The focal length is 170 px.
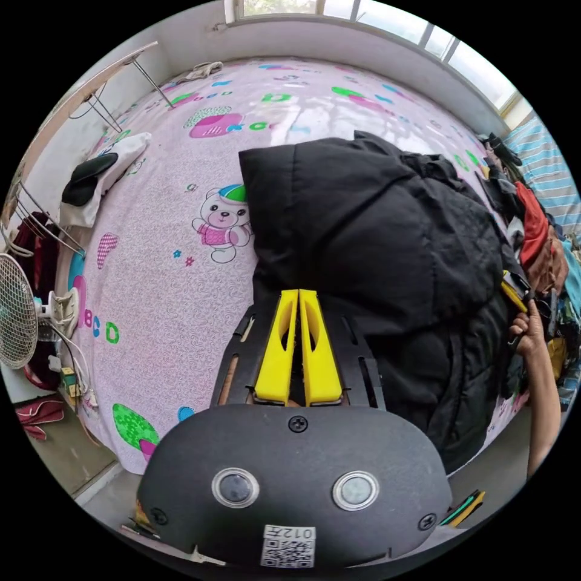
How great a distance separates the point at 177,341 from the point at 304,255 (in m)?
0.198

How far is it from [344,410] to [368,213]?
0.164 meters

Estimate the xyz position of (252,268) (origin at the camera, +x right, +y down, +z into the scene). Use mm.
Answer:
(-50, -33, 208)

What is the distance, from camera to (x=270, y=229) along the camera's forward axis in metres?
0.165

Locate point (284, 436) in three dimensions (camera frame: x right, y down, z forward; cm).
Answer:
(-0.2, 4.5, 4.2)

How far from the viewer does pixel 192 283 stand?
20.4 centimetres

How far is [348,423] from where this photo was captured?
0.045 metres

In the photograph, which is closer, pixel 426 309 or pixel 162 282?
pixel 426 309

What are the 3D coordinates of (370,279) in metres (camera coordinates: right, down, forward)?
(0.075, -0.014, 0.150)

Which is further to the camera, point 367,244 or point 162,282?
point 162,282

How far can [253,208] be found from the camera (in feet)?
0.579

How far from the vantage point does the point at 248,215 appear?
0.712ft

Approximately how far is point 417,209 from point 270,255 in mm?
178

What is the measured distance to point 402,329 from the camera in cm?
15.1

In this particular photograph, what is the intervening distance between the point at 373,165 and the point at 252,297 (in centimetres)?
21.8

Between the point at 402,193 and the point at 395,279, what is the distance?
4.16 inches

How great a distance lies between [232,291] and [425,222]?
0.809 ft

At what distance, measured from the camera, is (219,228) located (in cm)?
21.4

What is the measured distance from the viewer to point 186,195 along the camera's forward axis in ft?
0.723

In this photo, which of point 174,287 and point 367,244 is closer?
point 367,244

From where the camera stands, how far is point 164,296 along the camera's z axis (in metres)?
0.200
